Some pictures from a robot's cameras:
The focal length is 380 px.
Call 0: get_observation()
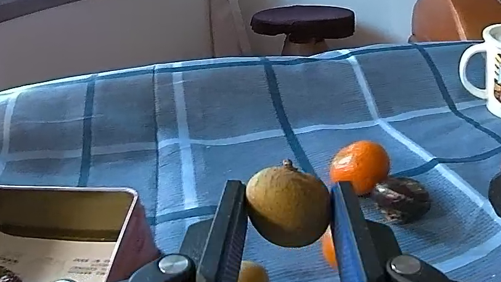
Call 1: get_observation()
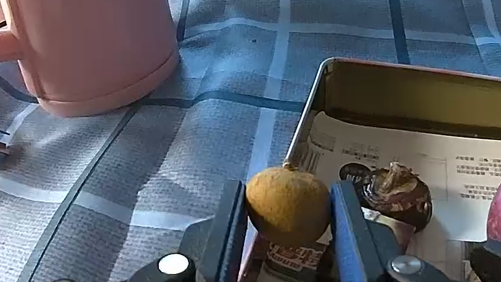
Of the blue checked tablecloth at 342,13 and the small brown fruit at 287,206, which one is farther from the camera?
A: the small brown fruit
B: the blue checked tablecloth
B
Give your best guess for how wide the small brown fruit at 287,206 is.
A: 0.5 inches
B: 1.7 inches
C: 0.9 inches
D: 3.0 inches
C
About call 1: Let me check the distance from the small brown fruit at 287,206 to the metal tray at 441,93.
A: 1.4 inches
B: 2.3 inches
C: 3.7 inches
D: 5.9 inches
D
